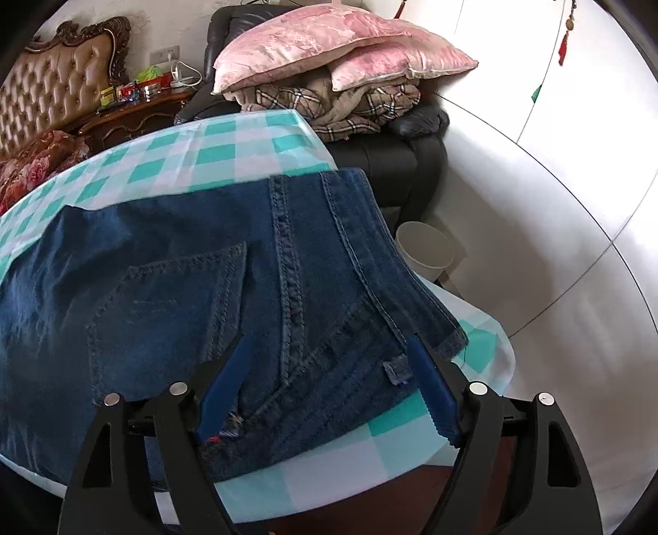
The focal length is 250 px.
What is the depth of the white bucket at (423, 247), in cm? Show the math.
Real size ≈ 23.0 cm
Opposite edges: (400, 225), (445, 268)
Size in pixels = √((445 - 400)² + (268 - 225)²) = 62 px
Depth = focal length · real size / size in pixels = 250 · 23.0 / 62 = 92.7 cm
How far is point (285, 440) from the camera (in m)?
0.110
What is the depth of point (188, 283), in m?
0.157
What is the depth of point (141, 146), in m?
0.326
